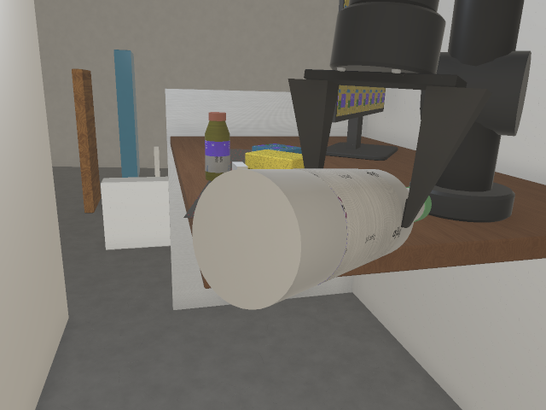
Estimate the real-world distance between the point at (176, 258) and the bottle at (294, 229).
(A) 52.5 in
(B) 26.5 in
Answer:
(A) 52.5 in
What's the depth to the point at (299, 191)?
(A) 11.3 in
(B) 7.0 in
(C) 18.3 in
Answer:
(B) 7.0 in
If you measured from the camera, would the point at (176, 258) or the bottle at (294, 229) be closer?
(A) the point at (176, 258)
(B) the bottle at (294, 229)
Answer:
(B) the bottle at (294, 229)
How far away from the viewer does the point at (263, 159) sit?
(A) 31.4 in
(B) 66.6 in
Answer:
(A) 31.4 in
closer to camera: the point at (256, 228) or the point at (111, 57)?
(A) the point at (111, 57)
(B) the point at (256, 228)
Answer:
(B) the point at (256, 228)
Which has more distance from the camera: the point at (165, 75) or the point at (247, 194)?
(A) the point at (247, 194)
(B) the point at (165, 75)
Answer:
(B) the point at (165, 75)
